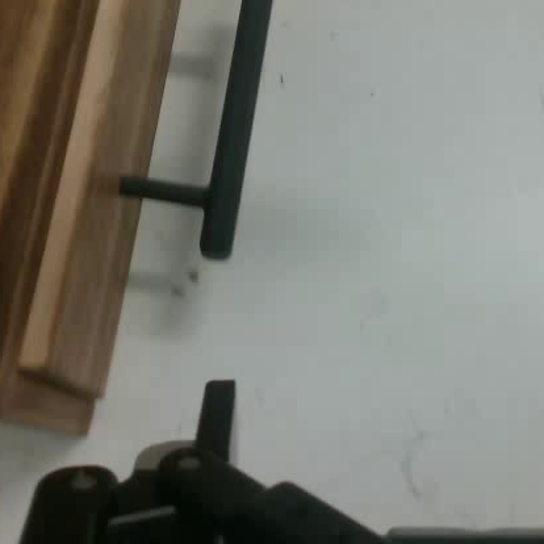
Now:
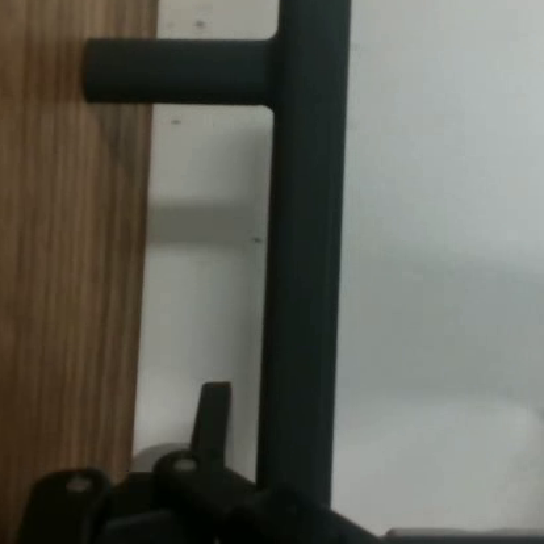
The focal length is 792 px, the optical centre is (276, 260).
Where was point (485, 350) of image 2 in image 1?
[481, 161]
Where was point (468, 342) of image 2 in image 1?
[473, 156]
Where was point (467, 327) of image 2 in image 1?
[473, 150]
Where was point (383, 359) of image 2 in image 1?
[430, 161]
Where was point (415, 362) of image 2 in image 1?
[446, 163]
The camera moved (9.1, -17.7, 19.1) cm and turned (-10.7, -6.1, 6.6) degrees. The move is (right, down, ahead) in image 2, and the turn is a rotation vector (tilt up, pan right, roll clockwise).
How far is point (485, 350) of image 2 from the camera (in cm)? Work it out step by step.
In image 1: (481, 161)
Lens distortion: small
With the camera's turn undone = (481, 161) rotated by (10.7, 6.1, -6.6) degrees = (563, -31)
Parallax in y = -31 - 350 = -381 px
Pixels from centre = -31 - 260 = -291 px
Depth = (focal length * move down - pixels from centre * move ahead) / parallax = (792 * (-17.7) - (-291) * 19.1) / (-381) = (-14018.4 - (-5558.1)) / (-381) = -8460.3 / (-381) = 22.2 cm
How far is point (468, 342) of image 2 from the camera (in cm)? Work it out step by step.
In image 1: (473, 156)
Lens distortion: small
With the camera's turn undone = (473, 156) rotated by (10.7, 6.1, -6.6) degrees = (554, -36)
Parallax in y = -36 - 342 = -378 px
Pixels from centre = -36 - 260 = -296 px
Depth = (focal length * move down - pixels from centre * move ahead) / parallax = (792 * (-17.7) - (-296) * 19.1) / (-378) = (-14018.4 - (-5653.6)) / (-378) = -8364.8 / (-378) = 22.1 cm
